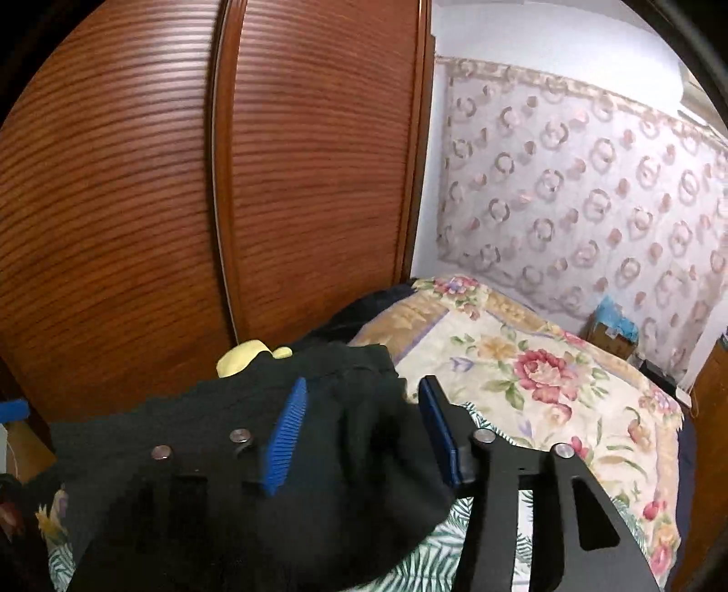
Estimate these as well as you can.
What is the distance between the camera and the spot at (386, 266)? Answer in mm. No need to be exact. About 1148 mm
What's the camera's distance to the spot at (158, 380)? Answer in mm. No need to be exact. About 644 mm
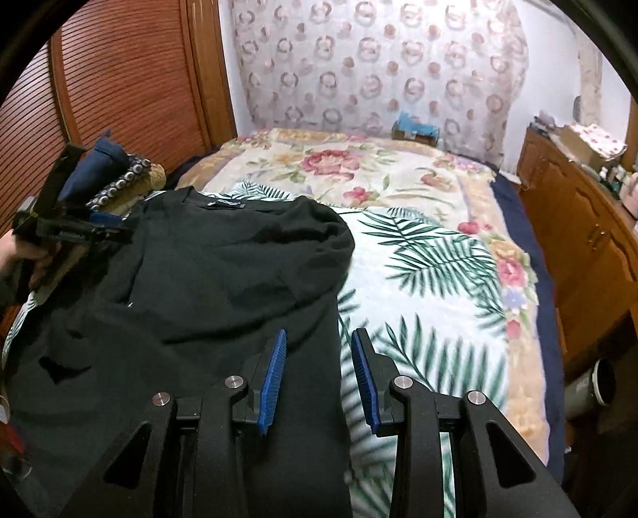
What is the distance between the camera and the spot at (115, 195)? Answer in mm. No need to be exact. About 285 mm
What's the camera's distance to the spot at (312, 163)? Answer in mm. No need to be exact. About 1002 mm
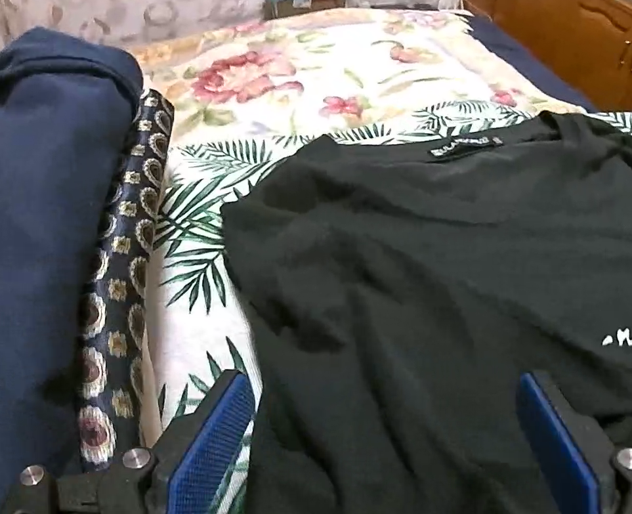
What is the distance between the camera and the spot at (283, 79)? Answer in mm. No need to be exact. About 882 mm
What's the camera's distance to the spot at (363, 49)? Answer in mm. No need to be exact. About 977 mm
